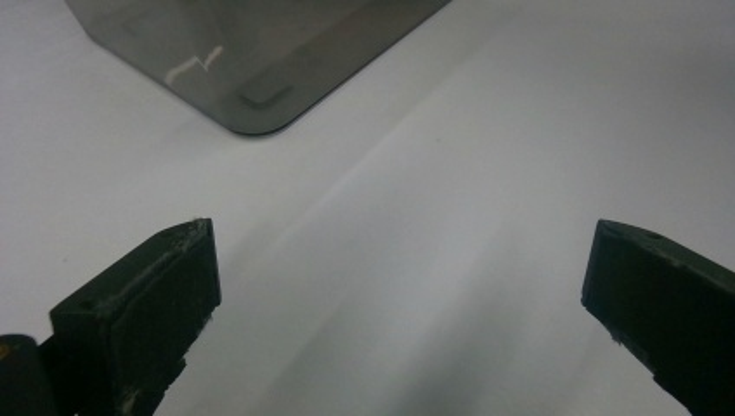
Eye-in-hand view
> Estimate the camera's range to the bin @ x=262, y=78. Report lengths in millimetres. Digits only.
205
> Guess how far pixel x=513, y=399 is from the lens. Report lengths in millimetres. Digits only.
120
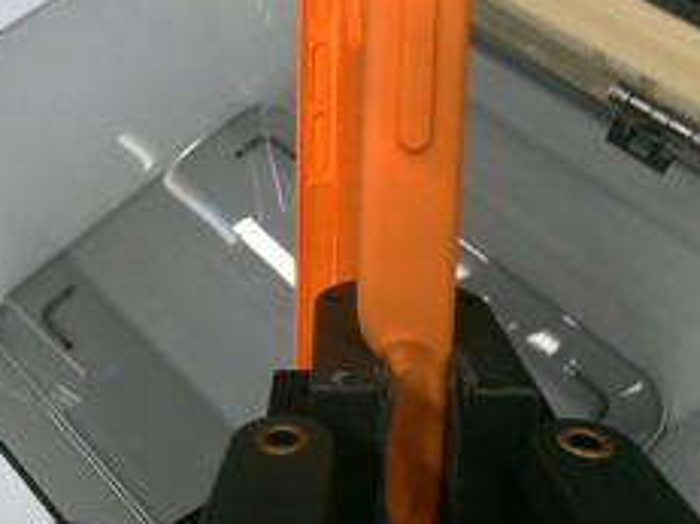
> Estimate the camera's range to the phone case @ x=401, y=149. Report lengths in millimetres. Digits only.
74
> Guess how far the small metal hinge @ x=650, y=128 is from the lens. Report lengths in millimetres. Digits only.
182
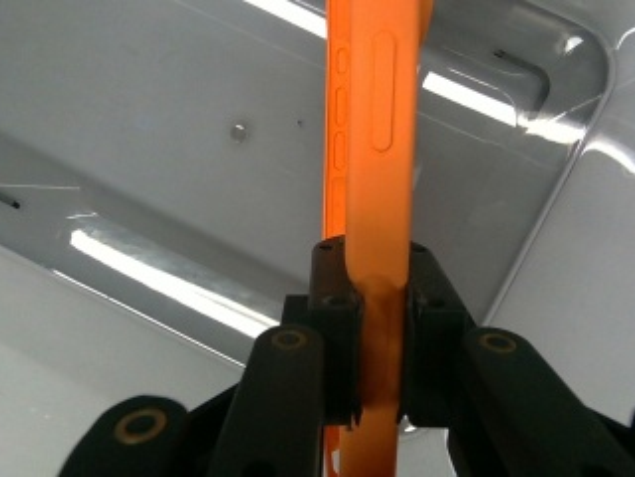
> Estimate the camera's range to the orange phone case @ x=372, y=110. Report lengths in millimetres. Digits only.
70
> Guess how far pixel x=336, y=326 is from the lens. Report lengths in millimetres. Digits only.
72
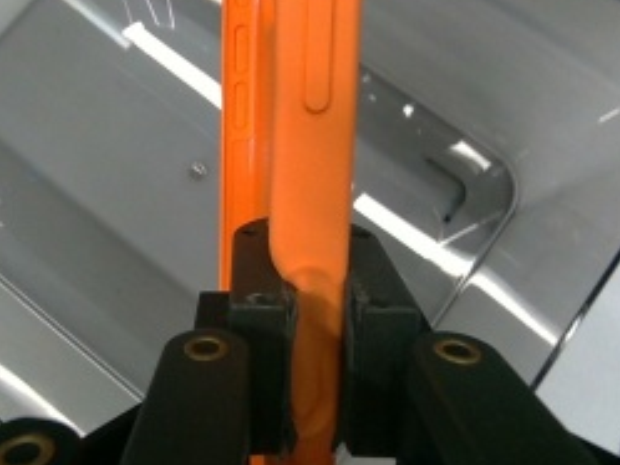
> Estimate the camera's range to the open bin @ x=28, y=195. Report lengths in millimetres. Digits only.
214
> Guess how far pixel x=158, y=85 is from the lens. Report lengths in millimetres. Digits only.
228
